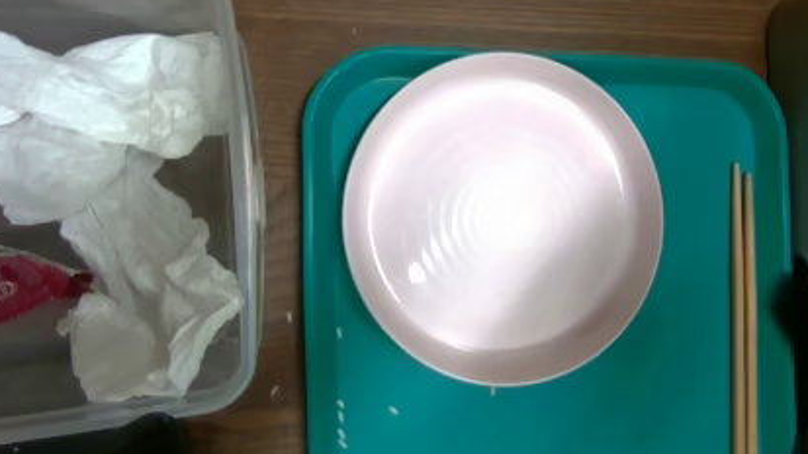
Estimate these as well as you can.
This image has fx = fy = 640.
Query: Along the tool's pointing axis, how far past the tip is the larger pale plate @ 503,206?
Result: Measured along the approach axis, the fingertips are short of the larger pale plate @ 503,206 by 27.2 centimeters.
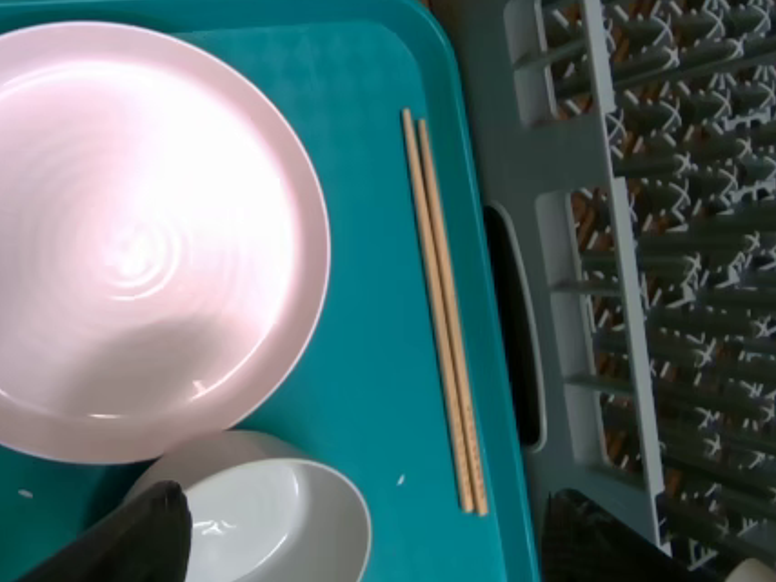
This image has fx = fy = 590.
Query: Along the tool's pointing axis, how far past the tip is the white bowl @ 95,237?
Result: Measured along the approach axis, the fingertips are short of the white bowl @ 95,237 by 17.9 centimeters.
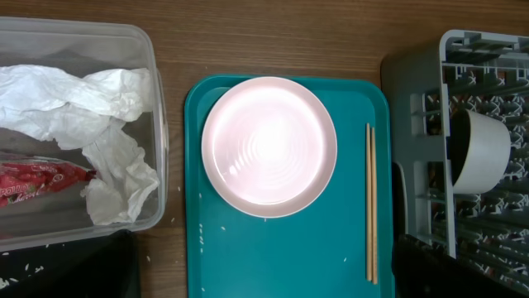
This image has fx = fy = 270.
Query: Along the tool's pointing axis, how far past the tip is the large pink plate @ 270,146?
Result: Measured along the approach axis, the fingertips are short of the large pink plate @ 270,146 by 27.0 centimeters.
